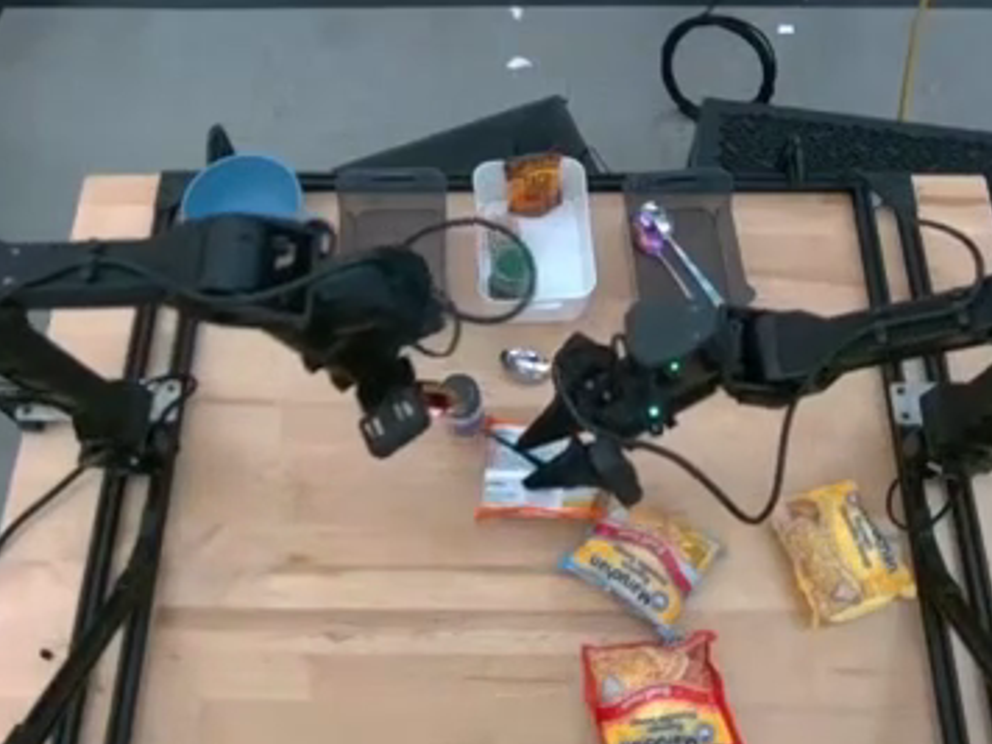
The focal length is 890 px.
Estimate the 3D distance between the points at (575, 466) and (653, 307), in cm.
16.4
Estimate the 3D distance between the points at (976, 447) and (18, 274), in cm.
87.1
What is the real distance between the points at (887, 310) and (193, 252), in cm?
53.1
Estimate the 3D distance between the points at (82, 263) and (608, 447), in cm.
42.2
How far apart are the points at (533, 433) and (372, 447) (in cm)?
19.2
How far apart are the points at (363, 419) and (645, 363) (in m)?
0.253
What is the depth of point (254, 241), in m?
0.616
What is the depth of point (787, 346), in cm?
74.2
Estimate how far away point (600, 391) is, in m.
0.745
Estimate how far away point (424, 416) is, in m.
0.701
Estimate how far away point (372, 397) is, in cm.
73.8
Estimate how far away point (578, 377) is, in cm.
75.8
